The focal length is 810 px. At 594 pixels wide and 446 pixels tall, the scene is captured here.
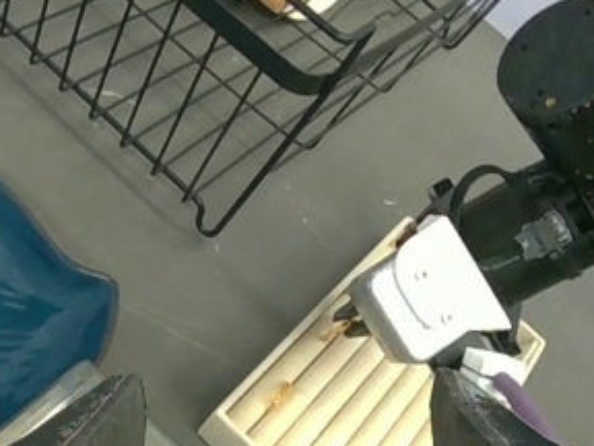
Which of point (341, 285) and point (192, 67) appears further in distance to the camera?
point (192, 67)

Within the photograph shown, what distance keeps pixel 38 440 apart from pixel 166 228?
1.345 ft

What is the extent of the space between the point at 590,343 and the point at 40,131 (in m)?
0.436

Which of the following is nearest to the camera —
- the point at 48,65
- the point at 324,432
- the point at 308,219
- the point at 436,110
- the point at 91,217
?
the point at 324,432

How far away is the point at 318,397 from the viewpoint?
18.43 inches

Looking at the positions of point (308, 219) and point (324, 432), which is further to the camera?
point (308, 219)

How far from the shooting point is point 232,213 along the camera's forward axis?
511 millimetres

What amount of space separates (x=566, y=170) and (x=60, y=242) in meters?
0.282

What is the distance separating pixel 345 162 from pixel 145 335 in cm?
23.5

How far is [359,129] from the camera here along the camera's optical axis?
2.158 ft

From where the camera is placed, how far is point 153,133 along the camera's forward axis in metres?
0.554

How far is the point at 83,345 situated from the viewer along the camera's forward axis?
1.334ft

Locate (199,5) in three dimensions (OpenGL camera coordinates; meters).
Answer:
(-0.049, 0.108, -0.411)

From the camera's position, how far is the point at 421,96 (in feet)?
2.377

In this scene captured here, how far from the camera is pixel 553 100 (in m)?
0.327

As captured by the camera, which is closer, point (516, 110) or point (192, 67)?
point (516, 110)

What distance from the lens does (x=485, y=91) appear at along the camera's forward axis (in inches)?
30.53

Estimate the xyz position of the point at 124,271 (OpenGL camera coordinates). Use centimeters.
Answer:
(-10.3, -2.9, -47.8)

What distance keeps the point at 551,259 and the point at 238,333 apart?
0.199 m

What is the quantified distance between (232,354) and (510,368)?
0.208 m

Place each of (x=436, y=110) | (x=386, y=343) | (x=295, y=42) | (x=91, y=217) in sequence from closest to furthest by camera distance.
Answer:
(x=386, y=343) < (x=91, y=217) < (x=295, y=42) < (x=436, y=110)

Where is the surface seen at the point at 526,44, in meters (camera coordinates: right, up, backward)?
(0.095, 0.073, -0.341)

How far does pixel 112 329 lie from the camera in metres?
0.417
